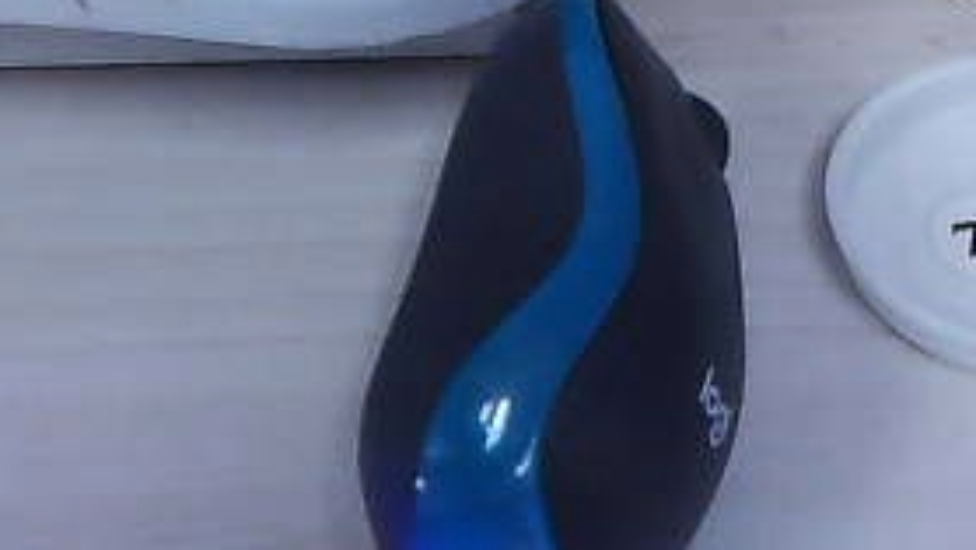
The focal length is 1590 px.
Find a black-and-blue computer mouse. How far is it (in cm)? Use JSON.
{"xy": [550, 415], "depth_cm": 19.4}
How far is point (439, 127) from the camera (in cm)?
29.0
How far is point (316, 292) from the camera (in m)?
0.27
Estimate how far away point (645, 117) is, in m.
0.22
